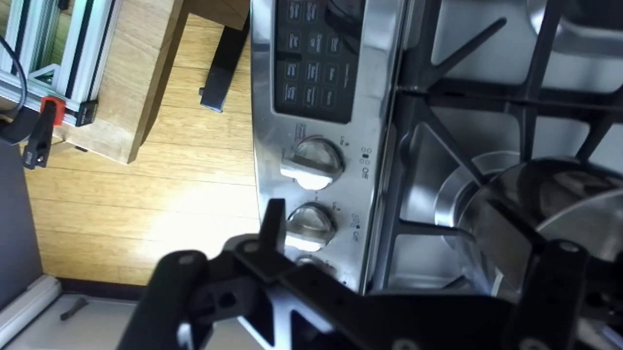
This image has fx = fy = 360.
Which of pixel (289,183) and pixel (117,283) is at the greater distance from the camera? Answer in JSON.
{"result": "pixel (117,283)"}
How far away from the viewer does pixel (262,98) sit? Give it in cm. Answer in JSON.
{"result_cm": 37}
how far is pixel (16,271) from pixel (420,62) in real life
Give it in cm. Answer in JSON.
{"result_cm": 181}
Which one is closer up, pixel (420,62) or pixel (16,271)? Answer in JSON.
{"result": "pixel (420,62)"}
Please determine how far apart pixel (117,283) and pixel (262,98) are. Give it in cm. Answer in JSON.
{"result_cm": 158}
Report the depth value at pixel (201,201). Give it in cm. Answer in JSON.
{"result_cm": 145}
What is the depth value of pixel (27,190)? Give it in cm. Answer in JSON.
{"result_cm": 147}
